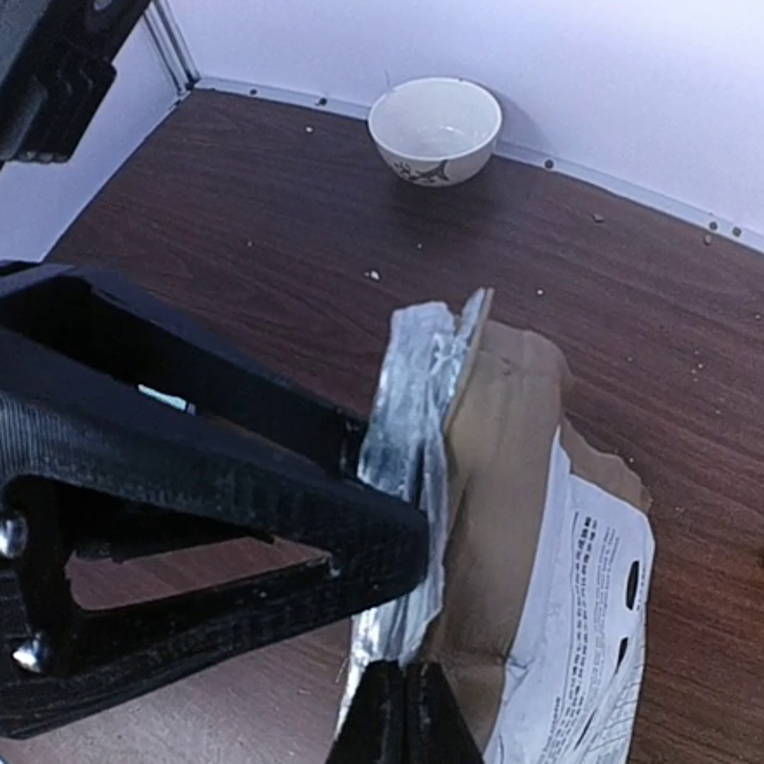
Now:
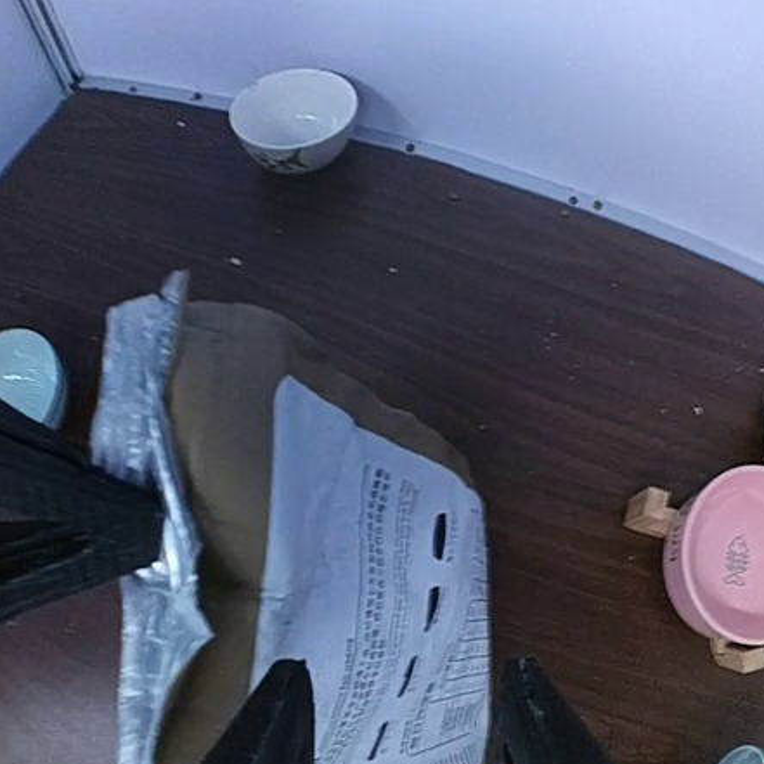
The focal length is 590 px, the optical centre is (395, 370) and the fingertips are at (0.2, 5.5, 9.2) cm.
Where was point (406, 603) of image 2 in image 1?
[602, 657]
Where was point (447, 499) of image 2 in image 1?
[641, 546]
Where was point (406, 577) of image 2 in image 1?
[603, 630]
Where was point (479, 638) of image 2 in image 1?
[635, 683]
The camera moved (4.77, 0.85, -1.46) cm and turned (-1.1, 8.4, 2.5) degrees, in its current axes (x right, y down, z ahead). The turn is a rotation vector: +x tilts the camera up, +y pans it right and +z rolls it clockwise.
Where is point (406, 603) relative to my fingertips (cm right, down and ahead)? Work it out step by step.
In image 1: (602, 657)
Lens distortion: too large to triangulate
Depth ≈ 18.7 cm
Right of the camera ≈ 0.4 cm
Down from the camera ≈ 7.8 cm
Offset = (right, down, depth) − fingertips = (0.4, 7.8, 18.7) − (0.2, 5.5, 9.2) = (0.2, 2.3, 9.5) cm
If I closed now, would that point be between the fingertips? no
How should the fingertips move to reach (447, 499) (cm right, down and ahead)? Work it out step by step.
In image 1: (641, 546)
Lens distortion: too large to triangulate
Depth ≈ 22.6 cm
Right of the camera = (x − centre x) × depth / focal length = (447 − 395) × 22.6 / 590 = 2.0 cm
Down from the camera = (y − centre y) × depth / focal length = (499 − 370) × 22.6 / 590 = 4.9 cm
Offset = (right, down, depth) − fingertips = (2.0, 4.9, 22.6) − (0.2, 5.5, 9.2) = (1.8, -0.6, 13.4) cm
If I closed now, would that point be between the fingertips? no
